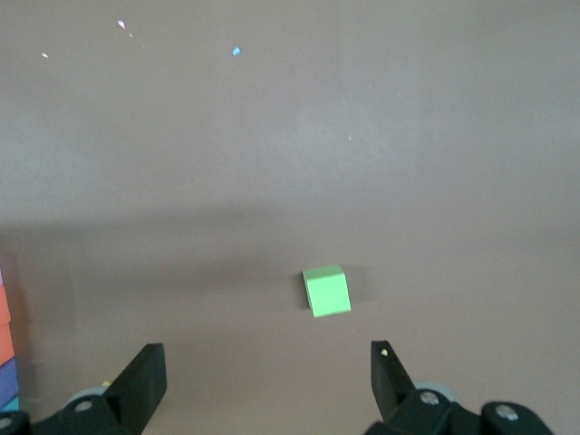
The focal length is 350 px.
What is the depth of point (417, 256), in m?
0.593
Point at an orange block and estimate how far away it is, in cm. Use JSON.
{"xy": [3, 303], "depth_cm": 56.4}
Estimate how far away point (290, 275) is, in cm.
58.9
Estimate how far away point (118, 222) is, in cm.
56.5
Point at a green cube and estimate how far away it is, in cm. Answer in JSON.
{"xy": [327, 289], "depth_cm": 53.7}
